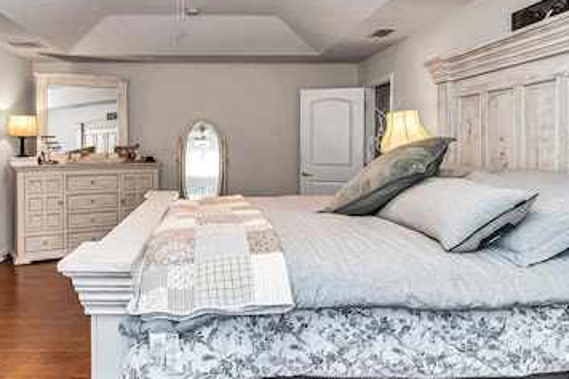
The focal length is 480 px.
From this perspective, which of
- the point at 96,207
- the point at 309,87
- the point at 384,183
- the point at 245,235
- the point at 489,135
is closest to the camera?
the point at 245,235

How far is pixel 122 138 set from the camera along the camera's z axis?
18.1 feet

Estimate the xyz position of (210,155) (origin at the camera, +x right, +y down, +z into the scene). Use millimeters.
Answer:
(-934, -424, 5867)

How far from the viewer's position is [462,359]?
152cm

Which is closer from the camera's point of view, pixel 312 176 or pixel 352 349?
pixel 352 349

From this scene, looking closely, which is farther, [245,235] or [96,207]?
[96,207]

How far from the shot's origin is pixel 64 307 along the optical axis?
11.1 feet

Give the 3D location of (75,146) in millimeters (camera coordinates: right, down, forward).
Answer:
(-2378, -490, 5186)

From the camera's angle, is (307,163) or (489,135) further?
(307,163)

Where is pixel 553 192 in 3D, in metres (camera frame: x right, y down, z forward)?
(0.89, 0.00, 1.76)

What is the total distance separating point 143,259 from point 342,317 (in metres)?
0.62

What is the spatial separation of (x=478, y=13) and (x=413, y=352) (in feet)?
8.33

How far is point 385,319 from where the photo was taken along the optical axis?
151cm

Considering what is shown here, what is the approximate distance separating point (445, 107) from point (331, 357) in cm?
237

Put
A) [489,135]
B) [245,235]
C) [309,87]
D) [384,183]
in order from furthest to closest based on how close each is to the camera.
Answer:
[309,87], [489,135], [384,183], [245,235]

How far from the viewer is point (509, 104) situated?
2712 mm

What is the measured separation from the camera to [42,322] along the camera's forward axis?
3097mm

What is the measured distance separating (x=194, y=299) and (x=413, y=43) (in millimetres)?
3648

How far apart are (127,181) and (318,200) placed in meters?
2.90

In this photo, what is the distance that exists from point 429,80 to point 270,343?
3130mm

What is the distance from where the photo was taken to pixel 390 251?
1578mm

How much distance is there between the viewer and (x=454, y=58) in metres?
3.15

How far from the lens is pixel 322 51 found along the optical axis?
526 cm
